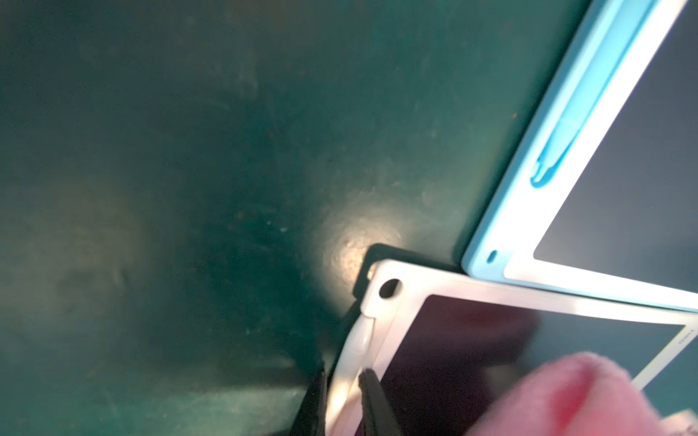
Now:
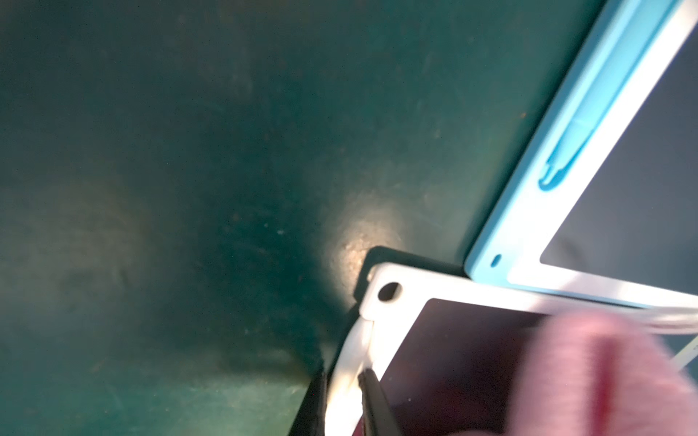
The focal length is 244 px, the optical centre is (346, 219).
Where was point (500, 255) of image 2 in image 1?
[495, 251]
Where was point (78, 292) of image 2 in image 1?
[77, 293]
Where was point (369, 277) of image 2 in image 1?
[369, 274]
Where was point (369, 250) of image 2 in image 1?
[369, 247]
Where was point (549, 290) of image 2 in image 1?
[545, 285]
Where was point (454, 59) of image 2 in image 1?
[449, 61]
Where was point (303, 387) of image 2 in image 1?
[303, 389]
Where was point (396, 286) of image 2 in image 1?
[396, 282]
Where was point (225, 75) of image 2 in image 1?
[232, 74]
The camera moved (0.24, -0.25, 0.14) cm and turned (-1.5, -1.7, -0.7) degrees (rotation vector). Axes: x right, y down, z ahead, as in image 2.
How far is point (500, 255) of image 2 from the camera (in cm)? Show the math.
In image 1: (495, 251)
Lens distortion: small
With the camera's turn undone = (495, 251) rotated by (1.5, 1.7, 0.7) degrees = (504, 247)
Shift in y = 247 - 255 = -8 px, too small to triangulate
Estimated depth ≈ 8.2 cm
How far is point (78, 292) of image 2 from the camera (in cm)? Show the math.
In image 1: (77, 293)
Lens distortion: small
With the camera's turn undone = (77, 293) rotated by (1.5, 1.7, 0.7) degrees = (94, 281)
Shift in x = 94 - 78 = 16 px
Pixels from centre = 94 - 346 = -252 px
Depth = (focal length × move right - pixels from centre × move ahead) / shift = (244 × 0.24 - (-252) × 0.14) / 16 = (58.56 - (-35.28)) / 16 = 93.84 / 16 = 5.9 cm
